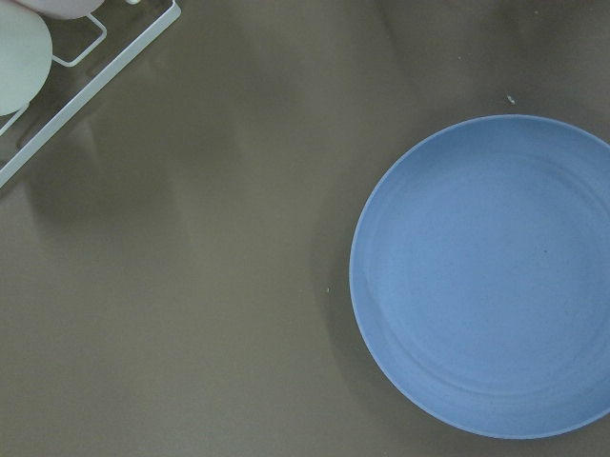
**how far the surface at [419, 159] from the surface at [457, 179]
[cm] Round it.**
3

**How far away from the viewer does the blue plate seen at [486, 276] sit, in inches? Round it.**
13

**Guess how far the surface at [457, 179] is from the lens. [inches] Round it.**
13

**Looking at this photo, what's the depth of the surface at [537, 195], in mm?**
334

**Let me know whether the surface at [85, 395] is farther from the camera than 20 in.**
No.

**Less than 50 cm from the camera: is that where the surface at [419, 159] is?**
Yes.

